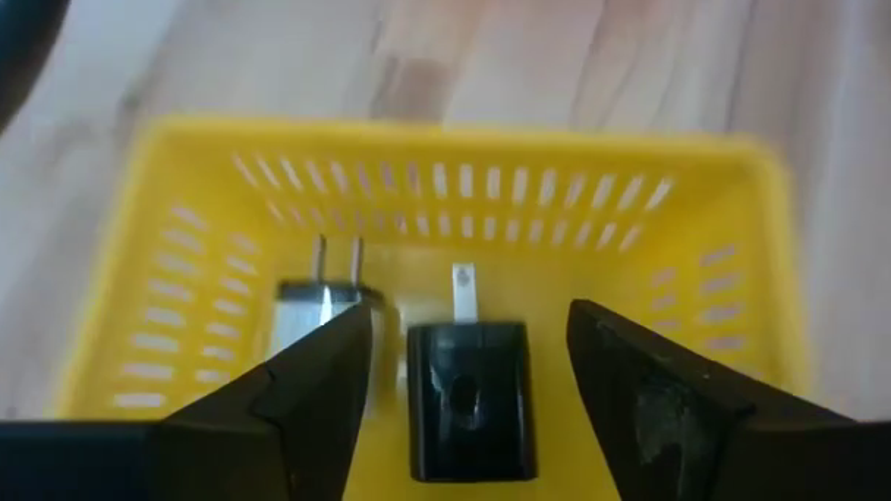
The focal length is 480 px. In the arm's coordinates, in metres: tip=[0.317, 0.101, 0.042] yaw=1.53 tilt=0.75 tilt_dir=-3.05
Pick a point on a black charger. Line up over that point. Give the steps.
Black charger: at (466, 400)
Going straight down, the gripper lands at: (478, 335)
Gap right in the image ≈ -0.003 m
Gap up in the image ≈ -0.015 m
Image right, in the arm's axes = (cos(yaw), sin(yaw)) = (cos(1.53), sin(1.53)) = (0.041, 0.999)
Image up, in the arm's axes = (-sin(yaw), cos(yaw)) = (-0.999, 0.041)
Move = gap right * image right + gap up * image up = -0.003 * (0.041, 0.999) + (-0.015) * (-0.999, 0.041) = (0.015, -0.004) m
Goal = tip + move = (0.317, 0.101) + (0.015, -0.004) = (0.332, 0.097) m
Length of the move = sqrt(0.015^2 + (-0.004)^2) = 0.016 m
Already lined up (within 0.02 m)? 0.016 < 0.02, so yes
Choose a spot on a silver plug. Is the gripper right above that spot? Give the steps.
Silver plug: at (320, 299)
Going straight down, the gripper lands at: (478, 335)
Gap right in the image ≈ -0.042 m
Gap up in the image ≈ 0.010 m
Image right, in the arm's axes = (cos(yaw), sin(yaw)) = (cos(1.53), sin(1.53)) = (0.041, 0.999)
Image up, in the arm's axes = (-sin(yaw), cos(yaw)) = (-0.999, 0.041)
Move = gap right * image right + gap up * image up = -0.042 * (0.041, 0.999) + 0.010 * (-0.999, 0.041) = (-0.012, -0.042) m
Goal = tip + move = (0.317, 0.101) + (-0.012, -0.042) = (0.305, 0.059) m
Length of the move = sqrt((-0.012)^2 + (-0.042)^2) = 0.044 m
Lined up (within 0.02 m)? 0.044 >= 0.02, so no
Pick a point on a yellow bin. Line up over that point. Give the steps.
Yellow bin: at (182, 194)
Going straight down, the gripper lands at: (478, 335)
Gap right in the image ≈ -0.079 m
Gap up in the image ≈ 0.037 m
Image right, in the arm's axes = (cos(yaw), sin(yaw)) = (cos(1.53), sin(1.53)) = (0.041, 0.999)
Image up, in the arm's axes = (-sin(yaw), cos(yaw)) = (-0.999, 0.041)
Move = gap right * image right + gap up * image up = -0.079 * (0.041, 0.999) + 0.037 * (-0.999, 0.041) = (-0.040, -0.077) m
Goal = tip + move = (0.317, 0.101) + (-0.040, -0.077) = (0.277, 0.024) m
Length of the move = sqrt((-0.040)^2 + (-0.077)^2) = 0.087 m
Already lined up (within 0.02 m)? 0.087 >= 0.02, so no
